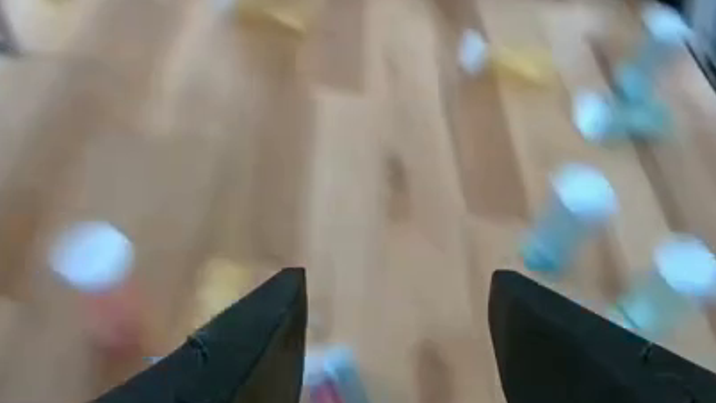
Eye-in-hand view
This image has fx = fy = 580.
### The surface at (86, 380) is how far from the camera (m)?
Its depth is about 0.243 m.

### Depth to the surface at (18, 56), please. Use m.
0.364 m, roughly.

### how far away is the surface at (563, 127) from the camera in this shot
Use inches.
Estimated at 15.5 in.

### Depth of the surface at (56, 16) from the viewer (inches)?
15.5 in or so.

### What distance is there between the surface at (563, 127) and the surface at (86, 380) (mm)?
Roughly 323 mm.

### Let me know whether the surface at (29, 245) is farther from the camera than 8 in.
Yes

